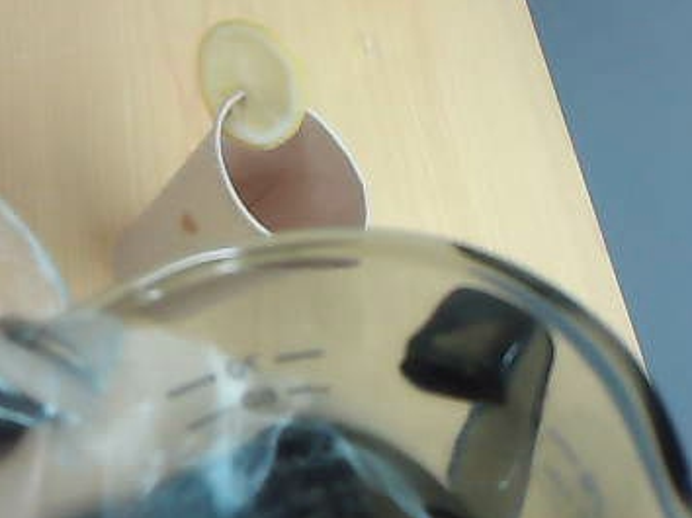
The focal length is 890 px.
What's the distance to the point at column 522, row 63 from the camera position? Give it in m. approx. 0.780 m
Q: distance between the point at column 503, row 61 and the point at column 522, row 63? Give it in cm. approx. 3.5 cm
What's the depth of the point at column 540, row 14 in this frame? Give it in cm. approx. 84.7 cm
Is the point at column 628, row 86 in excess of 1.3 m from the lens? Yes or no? no
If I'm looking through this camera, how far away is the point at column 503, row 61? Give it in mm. approx. 754 mm
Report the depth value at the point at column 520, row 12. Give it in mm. approx. 829 mm
